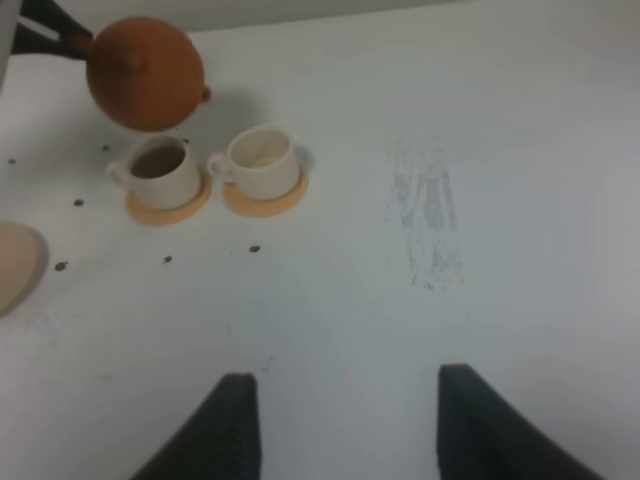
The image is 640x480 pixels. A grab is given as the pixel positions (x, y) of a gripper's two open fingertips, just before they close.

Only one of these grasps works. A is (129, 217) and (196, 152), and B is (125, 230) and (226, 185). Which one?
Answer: A

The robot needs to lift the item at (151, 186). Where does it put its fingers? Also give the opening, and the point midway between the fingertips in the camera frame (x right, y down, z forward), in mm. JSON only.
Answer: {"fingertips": [[113, 206], [211, 162]], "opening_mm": 90, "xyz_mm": [-132, -51, 520]}

